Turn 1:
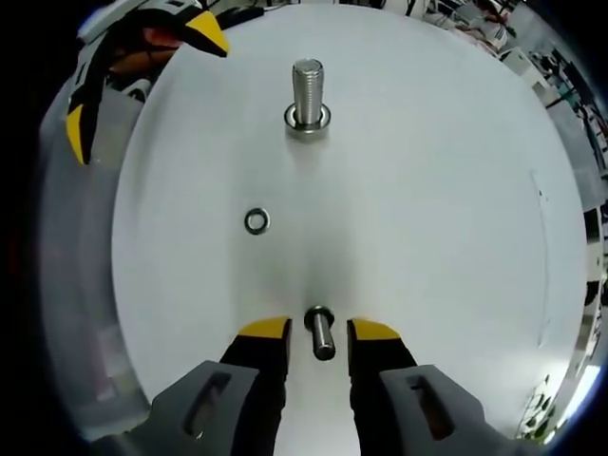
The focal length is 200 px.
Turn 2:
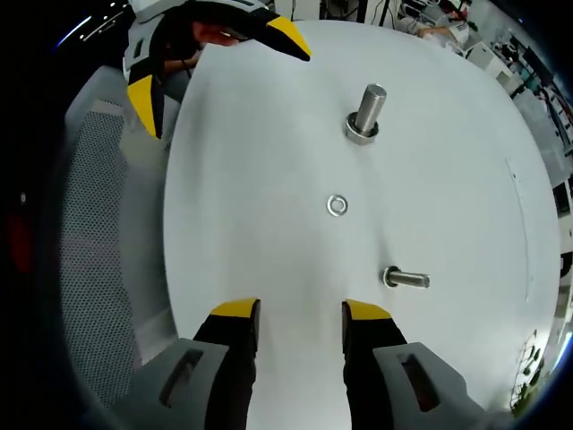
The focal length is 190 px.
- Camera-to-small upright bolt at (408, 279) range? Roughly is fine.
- 12 centimetres
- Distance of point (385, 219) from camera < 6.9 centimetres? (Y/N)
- N
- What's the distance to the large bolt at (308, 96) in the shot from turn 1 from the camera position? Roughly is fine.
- 11 centimetres
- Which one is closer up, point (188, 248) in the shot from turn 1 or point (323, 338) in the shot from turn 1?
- point (323, 338) in the shot from turn 1
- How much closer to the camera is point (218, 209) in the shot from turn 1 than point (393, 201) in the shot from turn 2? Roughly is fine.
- 2 centimetres
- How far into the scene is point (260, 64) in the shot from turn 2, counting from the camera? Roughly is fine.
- 22 centimetres
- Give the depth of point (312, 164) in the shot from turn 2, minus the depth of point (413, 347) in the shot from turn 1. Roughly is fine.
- 5 centimetres
